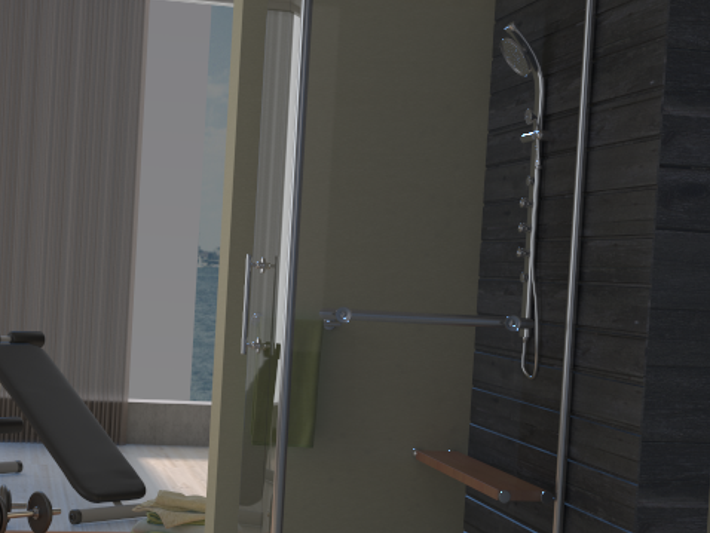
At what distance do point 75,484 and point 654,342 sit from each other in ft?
9.99

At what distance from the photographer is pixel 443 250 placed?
3.68 meters

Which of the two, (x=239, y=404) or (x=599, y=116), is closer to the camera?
(x=599, y=116)

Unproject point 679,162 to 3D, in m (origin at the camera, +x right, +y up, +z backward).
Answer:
(0.82, 0.26, -3.40)

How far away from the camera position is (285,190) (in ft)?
12.0

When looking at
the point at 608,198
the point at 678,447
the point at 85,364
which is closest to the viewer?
the point at 678,447

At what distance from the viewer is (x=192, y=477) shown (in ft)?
22.7

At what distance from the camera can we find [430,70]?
12.0 ft

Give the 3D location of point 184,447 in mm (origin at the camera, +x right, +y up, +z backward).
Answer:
(-1047, -1115, -8036)

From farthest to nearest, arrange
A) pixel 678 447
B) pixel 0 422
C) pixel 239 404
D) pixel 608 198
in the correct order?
1. pixel 0 422
2. pixel 239 404
3. pixel 608 198
4. pixel 678 447

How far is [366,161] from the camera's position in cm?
362

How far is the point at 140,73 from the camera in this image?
794 centimetres

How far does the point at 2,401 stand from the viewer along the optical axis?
7.78m

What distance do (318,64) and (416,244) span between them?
0.56m

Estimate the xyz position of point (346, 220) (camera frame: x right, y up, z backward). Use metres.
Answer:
(-0.02, 0.13, -3.60)

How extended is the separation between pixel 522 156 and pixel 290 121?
659 millimetres

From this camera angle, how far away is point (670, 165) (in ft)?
11.1

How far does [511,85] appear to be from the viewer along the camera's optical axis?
3.72 m

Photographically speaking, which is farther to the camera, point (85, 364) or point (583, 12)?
point (85, 364)

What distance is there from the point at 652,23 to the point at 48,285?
16.9 feet

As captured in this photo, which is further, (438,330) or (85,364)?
(85,364)

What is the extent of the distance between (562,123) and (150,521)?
7.74ft

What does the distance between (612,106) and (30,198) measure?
4922 mm
